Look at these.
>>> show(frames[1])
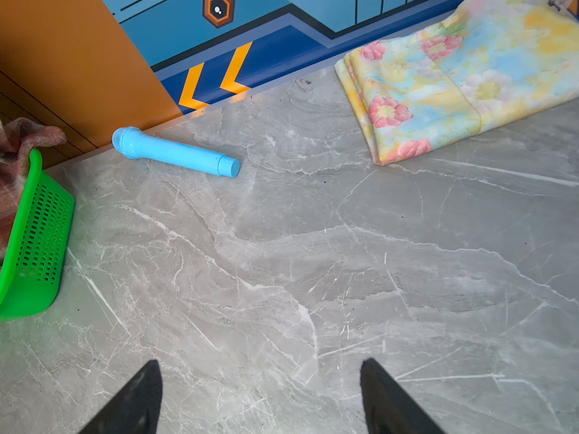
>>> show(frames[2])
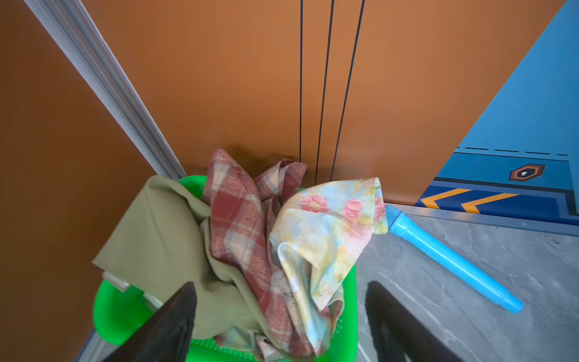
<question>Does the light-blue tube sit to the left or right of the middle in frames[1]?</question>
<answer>Left</answer>
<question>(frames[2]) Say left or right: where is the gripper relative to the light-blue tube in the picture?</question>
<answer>Left</answer>
